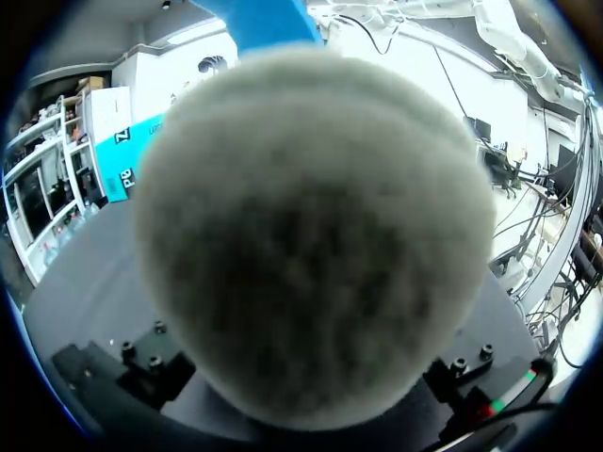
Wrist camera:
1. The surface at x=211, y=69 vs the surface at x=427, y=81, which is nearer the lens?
the surface at x=211, y=69
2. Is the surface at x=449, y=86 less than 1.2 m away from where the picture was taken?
no
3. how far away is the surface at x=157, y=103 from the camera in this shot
2.38 m
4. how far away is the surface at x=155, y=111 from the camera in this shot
2.47 m
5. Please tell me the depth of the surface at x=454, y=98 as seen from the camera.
2.46 m
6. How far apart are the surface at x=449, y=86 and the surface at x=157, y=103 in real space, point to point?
5.49 m
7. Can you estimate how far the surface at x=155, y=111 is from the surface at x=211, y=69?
1.74 m
